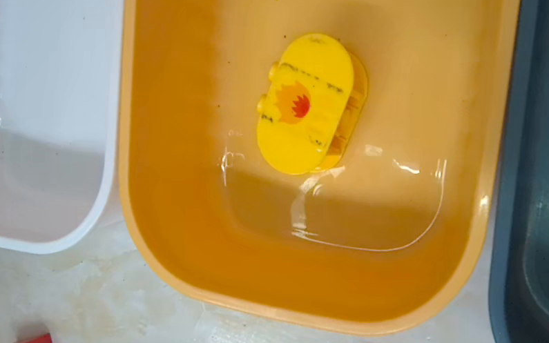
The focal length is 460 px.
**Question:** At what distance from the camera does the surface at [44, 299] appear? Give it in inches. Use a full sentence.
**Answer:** The range from the camera to the surface at [44, 299] is 13.3 in.

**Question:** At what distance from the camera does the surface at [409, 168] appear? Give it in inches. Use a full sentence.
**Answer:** The range from the camera to the surface at [409, 168] is 9.2 in.

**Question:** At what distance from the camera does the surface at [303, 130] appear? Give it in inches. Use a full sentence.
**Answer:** The range from the camera to the surface at [303, 130] is 8.7 in.

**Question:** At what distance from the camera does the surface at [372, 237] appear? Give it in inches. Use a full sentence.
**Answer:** The range from the camera to the surface at [372, 237] is 9.6 in.

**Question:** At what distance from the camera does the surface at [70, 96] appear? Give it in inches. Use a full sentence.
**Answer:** The range from the camera to the surface at [70, 96] is 12.5 in.

